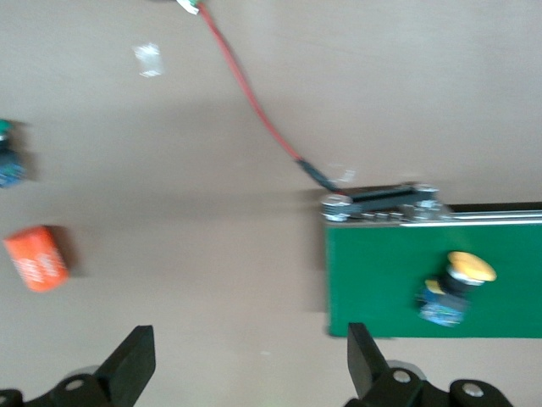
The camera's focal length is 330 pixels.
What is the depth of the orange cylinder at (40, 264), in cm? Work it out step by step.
Physical size ~ 8.9 cm
Endpoints: (23, 230), (52, 288)
Apparent size = sqrt((52 - 23)**2 + (288 - 230)**2) = 65 px
Depth = focal length * physical size / apparent size = 330 * 8.9 / 65 = 45.2 cm
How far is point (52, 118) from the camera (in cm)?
39.7
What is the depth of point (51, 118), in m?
0.397
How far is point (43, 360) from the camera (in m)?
0.570
